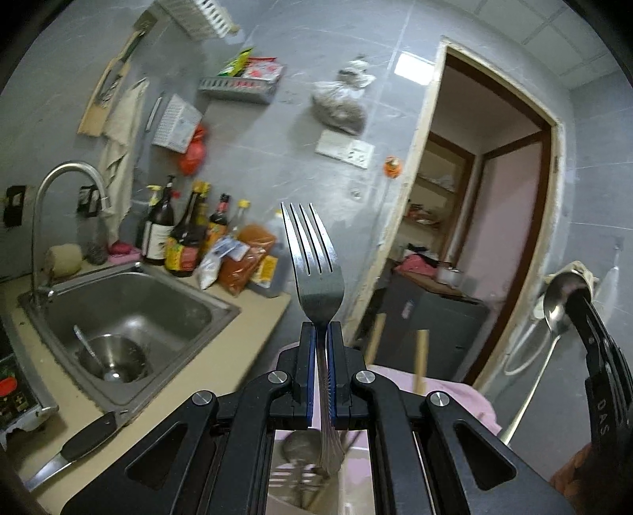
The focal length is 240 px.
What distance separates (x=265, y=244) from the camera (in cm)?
66.6

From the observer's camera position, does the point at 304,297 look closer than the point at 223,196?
Yes

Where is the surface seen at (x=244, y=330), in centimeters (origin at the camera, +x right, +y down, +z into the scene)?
(-15.6, 13.5, 49.0)

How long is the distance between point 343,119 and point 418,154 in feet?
0.920

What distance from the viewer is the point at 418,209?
1982 millimetres

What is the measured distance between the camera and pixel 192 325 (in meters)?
0.532

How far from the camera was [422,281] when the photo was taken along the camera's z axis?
125.7 centimetres

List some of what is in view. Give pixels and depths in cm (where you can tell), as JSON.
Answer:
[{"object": "curved tap", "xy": [53, 174]}, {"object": "bowl", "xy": [112, 356]}, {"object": "black-handled knife", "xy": [79, 440]}, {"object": "steel fork", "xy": [314, 258], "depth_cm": 13.0}, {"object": "steel spoon", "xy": [558, 305]}, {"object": "steel sink", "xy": [166, 293], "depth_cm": 53.5}]

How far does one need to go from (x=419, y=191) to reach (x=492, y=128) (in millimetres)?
958

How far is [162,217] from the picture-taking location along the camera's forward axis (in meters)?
0.574

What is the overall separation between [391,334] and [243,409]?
1.384 metres

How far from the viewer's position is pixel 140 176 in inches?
21.18

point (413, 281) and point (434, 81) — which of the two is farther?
point (413, 281)

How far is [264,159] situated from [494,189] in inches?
66.64

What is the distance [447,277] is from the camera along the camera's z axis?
1.425 meters

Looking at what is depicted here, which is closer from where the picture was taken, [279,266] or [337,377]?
[337,377]

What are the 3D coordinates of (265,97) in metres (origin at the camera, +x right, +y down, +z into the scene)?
(-0.167, -0.543, 0.626)

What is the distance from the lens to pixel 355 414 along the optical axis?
0.068 metres
